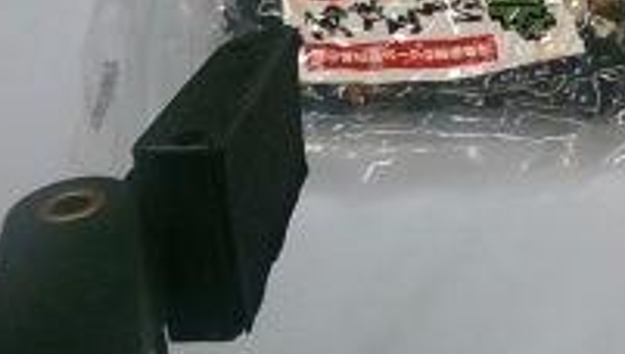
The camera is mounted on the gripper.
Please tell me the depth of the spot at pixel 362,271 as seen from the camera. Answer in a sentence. The spot at pixel 362,271 has a depth from the camera of 0.235 m.
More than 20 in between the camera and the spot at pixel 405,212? no
